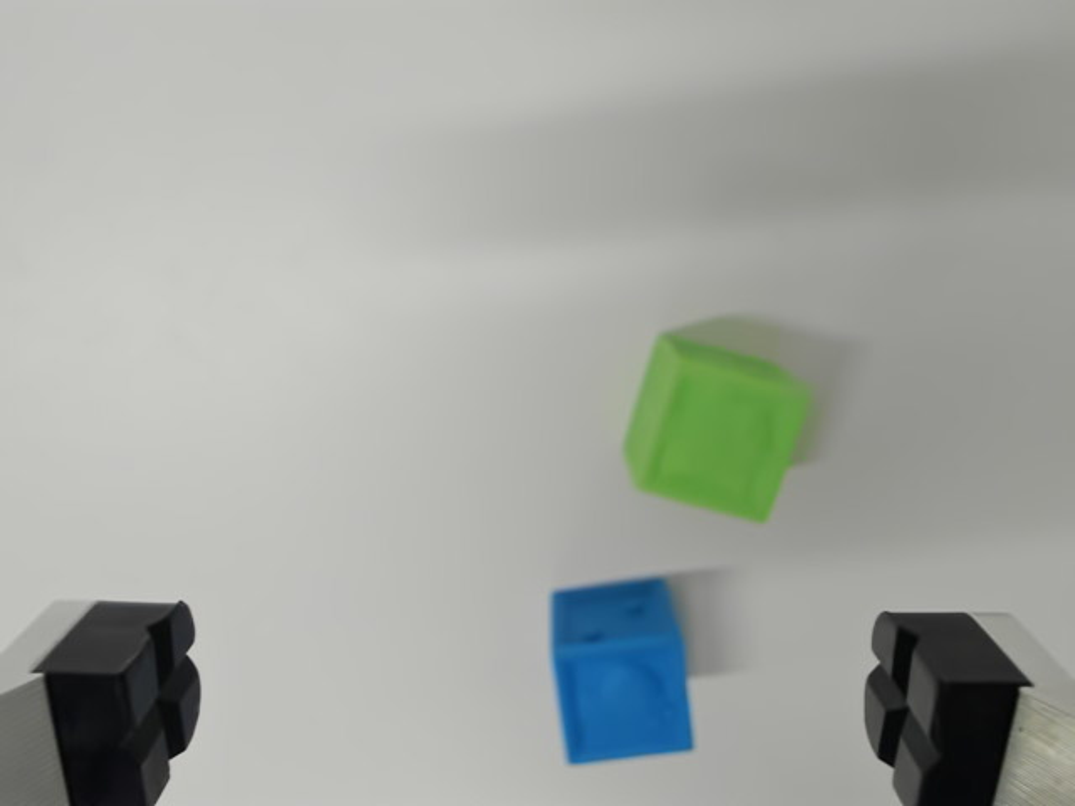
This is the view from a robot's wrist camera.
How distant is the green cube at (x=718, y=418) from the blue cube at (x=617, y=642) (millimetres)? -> A string stretched from the blue cube at (x=617, y=642) to the green cube at (x=718, y=418) would measure 102 mm.
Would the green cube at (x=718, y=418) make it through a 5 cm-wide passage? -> no
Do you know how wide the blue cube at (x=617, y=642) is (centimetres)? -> To grasp the blue cube at (x=617, y=642), the gripper must open about 5.4 cm.
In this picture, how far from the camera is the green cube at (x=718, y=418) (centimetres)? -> The estimated depth of the green cube at (x=718, y=418) from the camera is 32.9 cm.
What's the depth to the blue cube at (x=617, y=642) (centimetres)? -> Looking through the camera, the blue cube at (x=617, y=642) is about 35.0 cm away.
